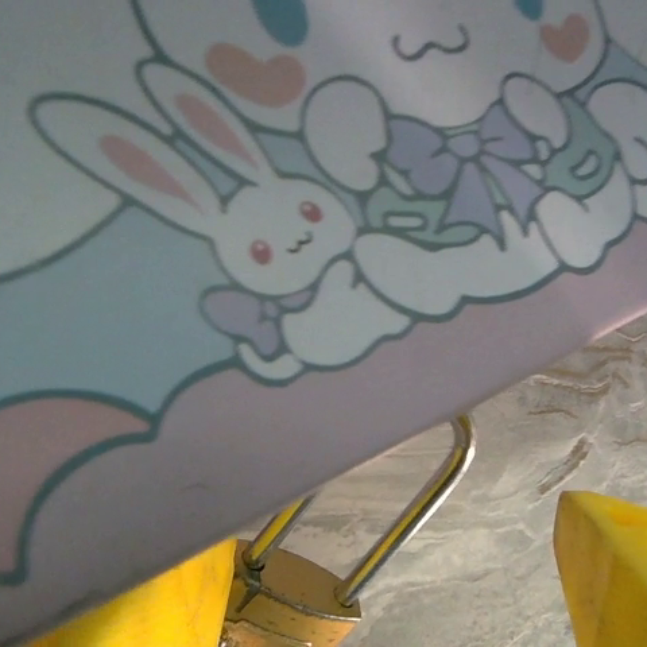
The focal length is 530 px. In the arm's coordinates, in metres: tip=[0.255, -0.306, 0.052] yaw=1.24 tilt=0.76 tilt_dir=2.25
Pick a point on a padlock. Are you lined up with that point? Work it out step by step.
Padlock: pixel (301, 596)
Where the gripper would land, going straight down: (323, 495)
Error right in the picture: about -0.012 m
Error up in the picture: about -0.016 m
Picture right, in the arm's axes = (cos(yaw), sin(yaw)) = (cos(1.24), sin(1.24)) = (0.325, 0.946)
Picture up, in the arm's axes = (-sin(yaw), cos(yaw)) = (-0.946, 0.325)
Move = error right * picture right + error up * picture up = -0.012 * (0.325, 0.946) + (-0.016) * (-0.946, 0.325) = (0.011, -0.017) m
Goal = tip + move = (0.255, -0.306) + (0.011, -0.017) = (0.266, -0.323) m
Distance to move = sqrt(0.011^2 + (-0.017)^2) = 0.02025 m
Lined up (within 0.02 m)? 0.02025 >= 0.02, so no
